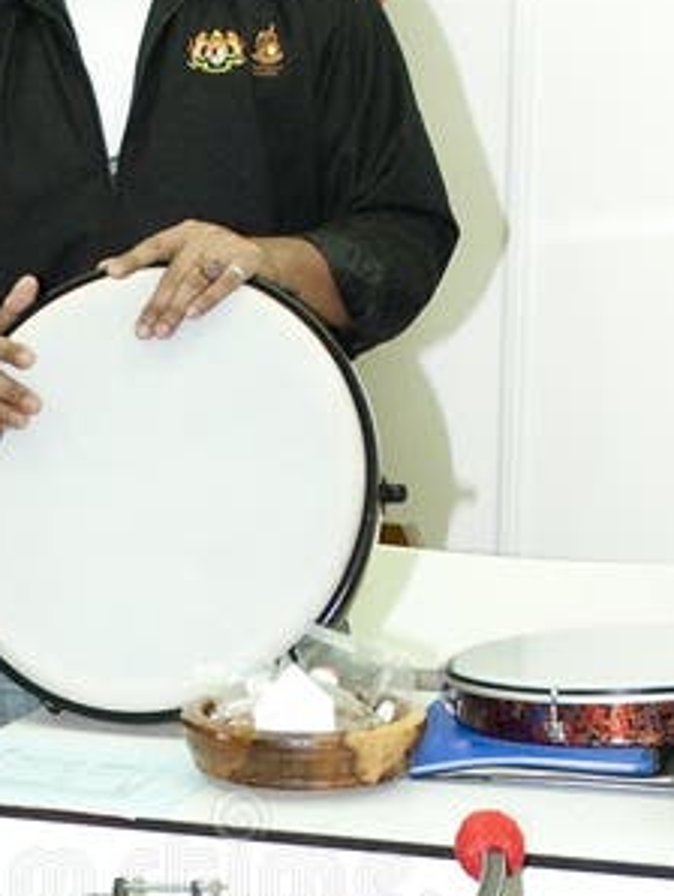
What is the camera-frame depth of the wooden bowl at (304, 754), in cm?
213.1
